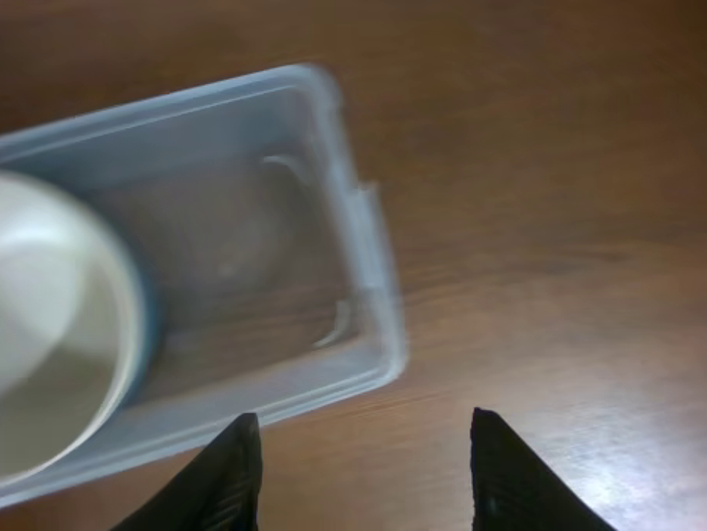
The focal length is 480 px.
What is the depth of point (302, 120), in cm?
33.8
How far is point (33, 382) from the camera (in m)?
0.31
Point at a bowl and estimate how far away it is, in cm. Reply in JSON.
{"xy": [19, 332], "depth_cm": 31.3}
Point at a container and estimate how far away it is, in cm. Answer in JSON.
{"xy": [208, 167], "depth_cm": 35.6}
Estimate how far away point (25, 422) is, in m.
0.29
